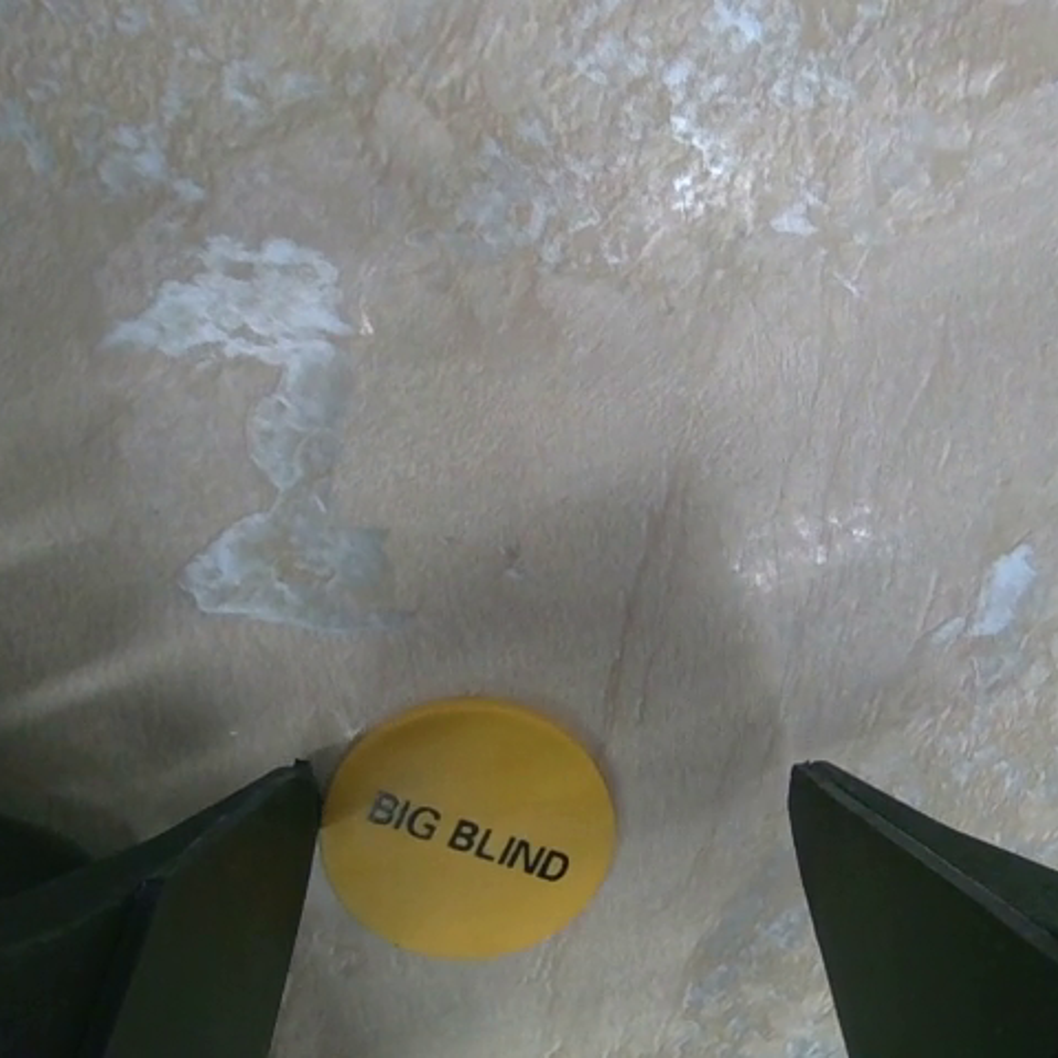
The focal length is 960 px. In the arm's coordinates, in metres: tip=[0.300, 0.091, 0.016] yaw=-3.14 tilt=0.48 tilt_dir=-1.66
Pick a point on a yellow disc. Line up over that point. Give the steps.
Yellow disc: at (470, 814)
Where the gripper would land: (550, 747)
Gap right in the image ≈ -0.013 m
Gap up in the image ≈ -0.011 m
Image right, in the arm's axes = (cos(yaw), sin(yaw)) = (cos(-3.14), sin(-3.14)) = (-1.000, -0.002)
Image up, in the arm's axes = (-sin(yaw), cos(yaw)) = (0.002, -1.000)
Move = gap right × image right + gap up × image up = -0.013 × (-1.000, -0.002) + (-0.011) × (0.002, -1.000) = (0.013, 0.011) m
New position = tip + move = (0.300, 0.091) + (0.013, 0.011) = (0.313, 0.102) m
Distance to move = √(0.013² + 0.011²) = 0.017 m
Lined up already (within 0.02 m)? 0.017 < 0.02, so yes
